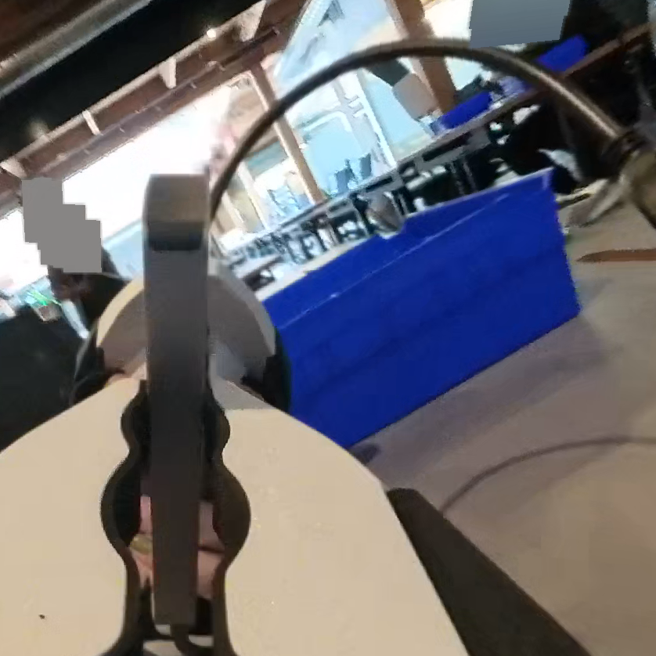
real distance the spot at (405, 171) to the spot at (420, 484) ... 4235 millimeters
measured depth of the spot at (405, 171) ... 4458 millimeters
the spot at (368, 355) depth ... 452 millimeters
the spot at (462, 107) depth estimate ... 4048 millimeters
